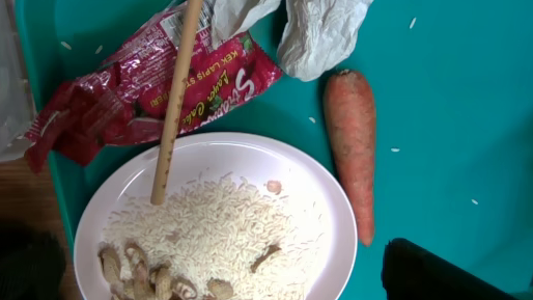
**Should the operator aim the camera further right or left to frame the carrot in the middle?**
right

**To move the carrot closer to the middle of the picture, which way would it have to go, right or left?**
left

